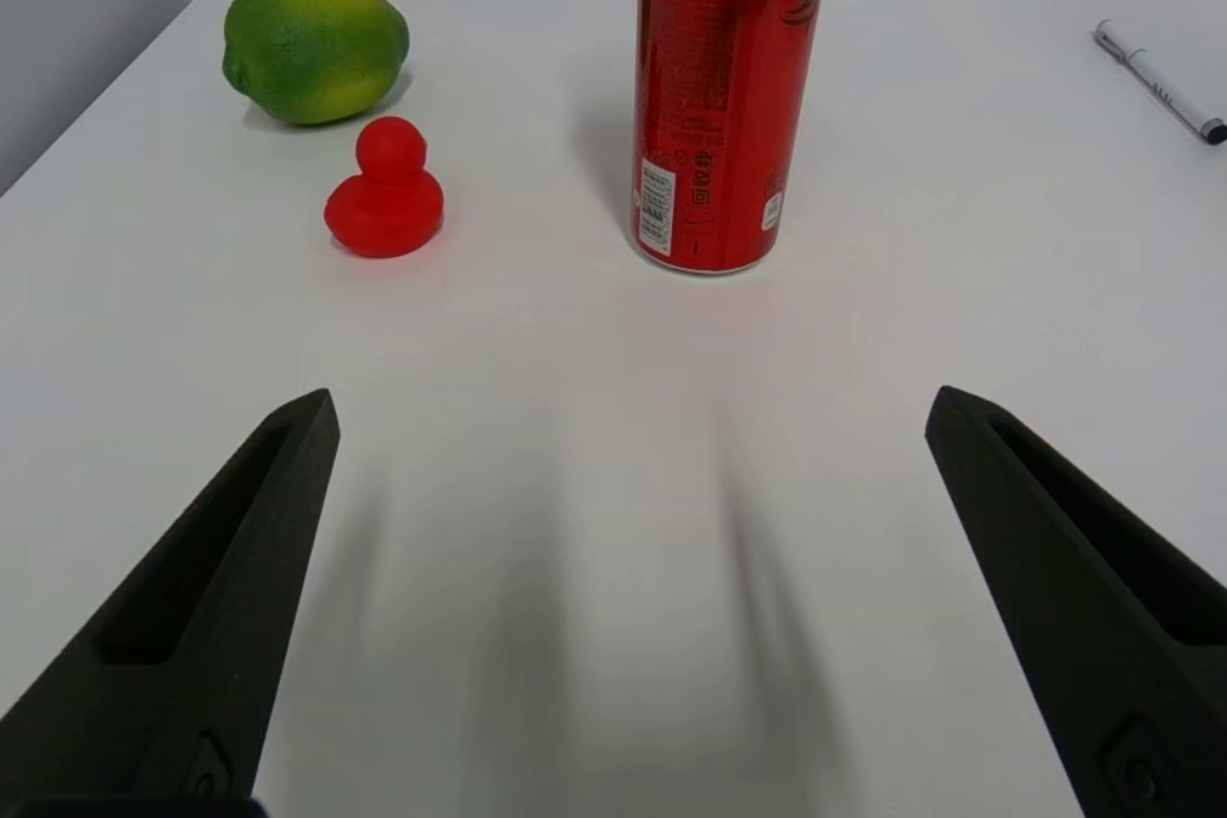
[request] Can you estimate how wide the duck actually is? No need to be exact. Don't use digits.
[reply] Thirty-five millimetres.
